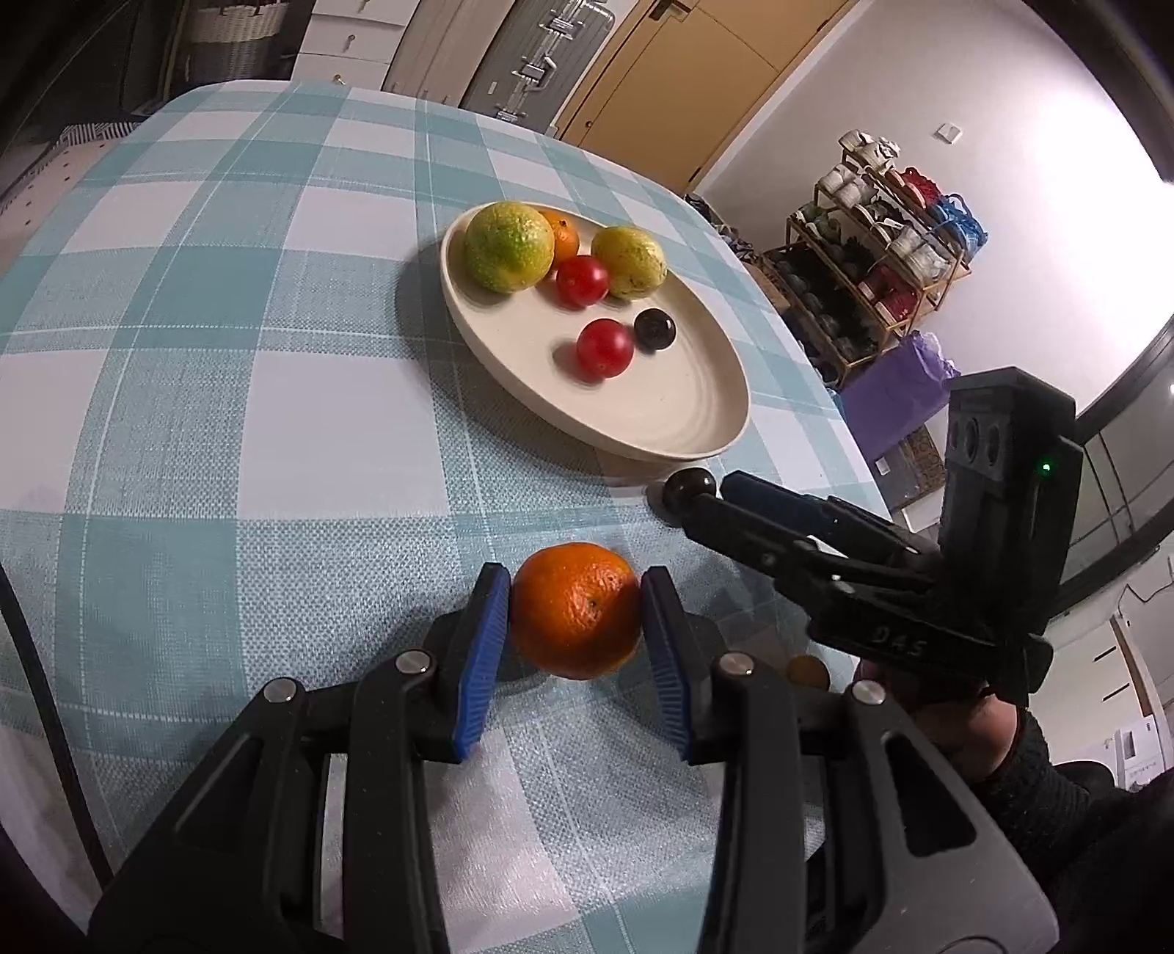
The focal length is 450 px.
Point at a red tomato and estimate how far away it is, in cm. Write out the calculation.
Location: (605, 343)
Edges: (576, 348), (633, 348)
Span in pixels = 633 − 576 = 57 px
Physical span ≈ 2.8 cm
Distance = focal length × physical span ÷ span in pixels = 450 × 2.8 ÷ 57 = 22.1 cm
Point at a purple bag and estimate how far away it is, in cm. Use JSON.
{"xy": [899, 392], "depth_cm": 122.2}
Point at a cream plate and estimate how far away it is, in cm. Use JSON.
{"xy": [679, 402], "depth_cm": 26.1}
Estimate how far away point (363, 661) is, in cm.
11.6
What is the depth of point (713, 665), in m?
0.076
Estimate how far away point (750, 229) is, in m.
2.046
